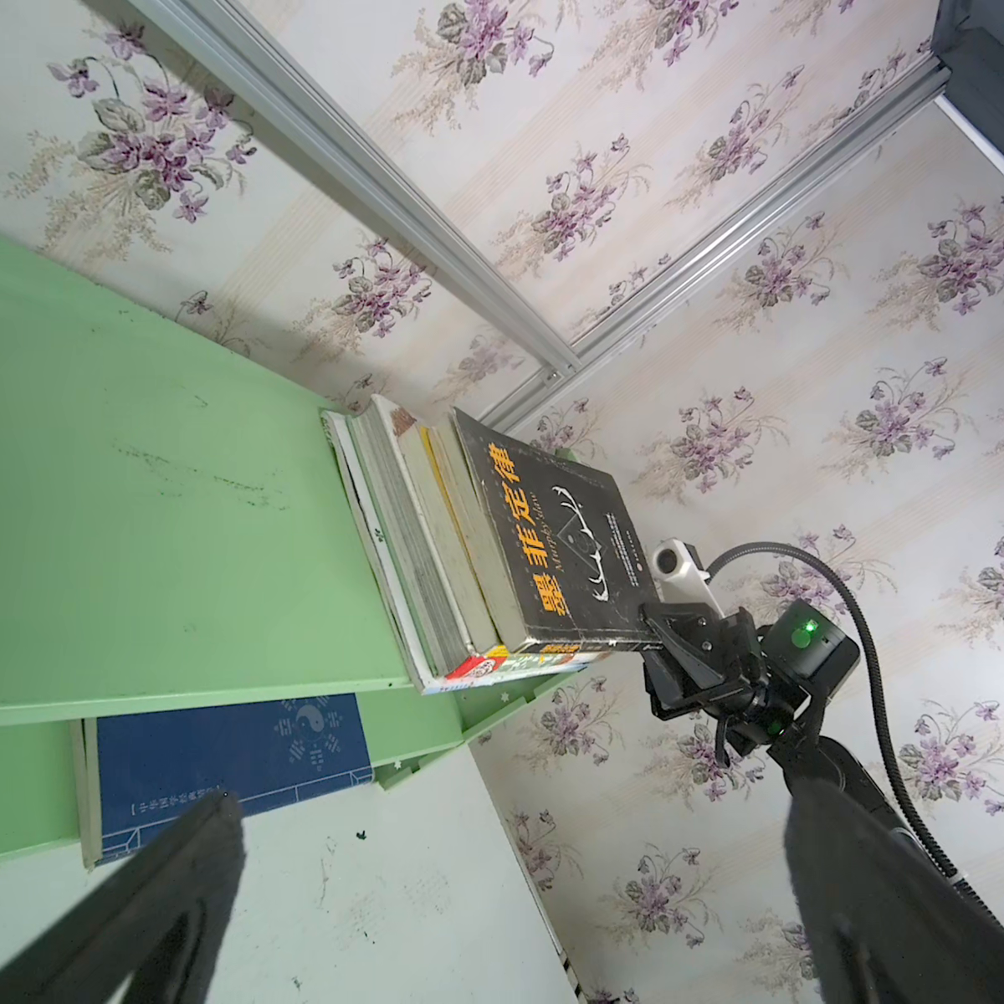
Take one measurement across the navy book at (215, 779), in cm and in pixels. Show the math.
Real size: about 18.0 cm
Endpoints: (79, 793), (369, 765)
Size in pixels = sqrt((369 - 79)^2 + (793 - 765)^2) = 291 px
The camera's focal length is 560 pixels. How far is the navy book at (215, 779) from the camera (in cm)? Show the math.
Depth = focal length * real size / size in pixels = 560 * 18.0 / 291 = 34.6 cm
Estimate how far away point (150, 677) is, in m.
0.19
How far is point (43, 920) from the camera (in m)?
0.34
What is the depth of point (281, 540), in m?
0.28
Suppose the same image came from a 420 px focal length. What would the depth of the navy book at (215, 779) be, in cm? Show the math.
Depth = focal length * real size / size in pixels = 420 * 18.0 / 291 = 26.0 cm
